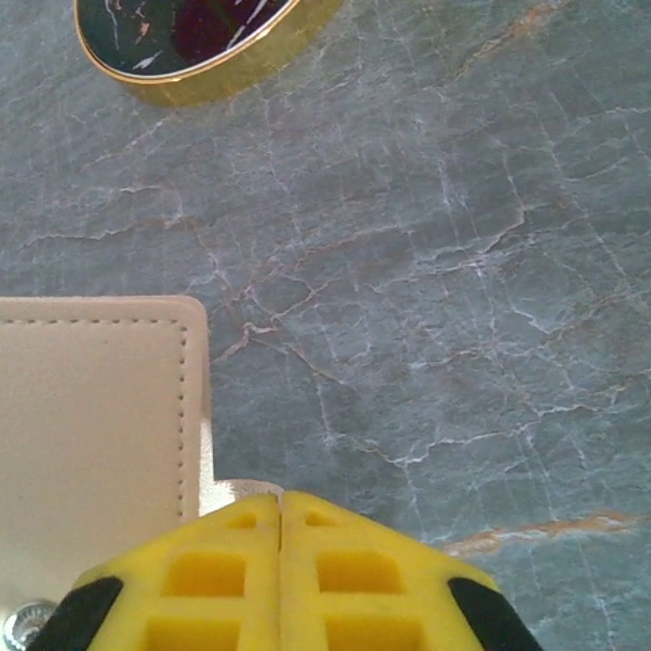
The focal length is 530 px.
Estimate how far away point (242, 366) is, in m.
0.205
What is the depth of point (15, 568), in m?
0.088
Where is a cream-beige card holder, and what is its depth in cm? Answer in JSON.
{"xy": [23, 433], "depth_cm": 8.6}
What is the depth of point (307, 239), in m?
0.205
